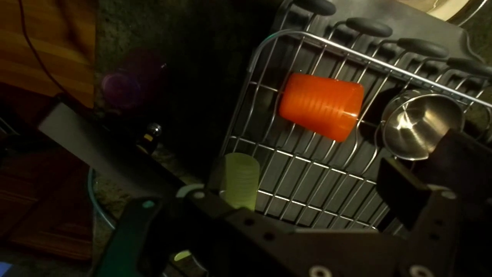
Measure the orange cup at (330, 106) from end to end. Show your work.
Real span: about 8.9 cm
Opposite edges: (284, 91), (357, 115)
Span in pixels = sqrt((357 - 284)^2 + (115 - 91)^2) = 77 px
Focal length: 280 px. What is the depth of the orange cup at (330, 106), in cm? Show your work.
Distance = focal length * real span / span in pixels = 280 * 8.9 / 77 = 32.4 cm
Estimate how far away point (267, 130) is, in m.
0.43
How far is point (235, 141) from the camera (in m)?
0.44
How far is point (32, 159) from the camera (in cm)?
103.0
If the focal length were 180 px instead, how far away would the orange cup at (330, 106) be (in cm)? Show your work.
Distance = focal length * real span / span in pixels = 180 * 8.9 / 77 = 20.8 cm
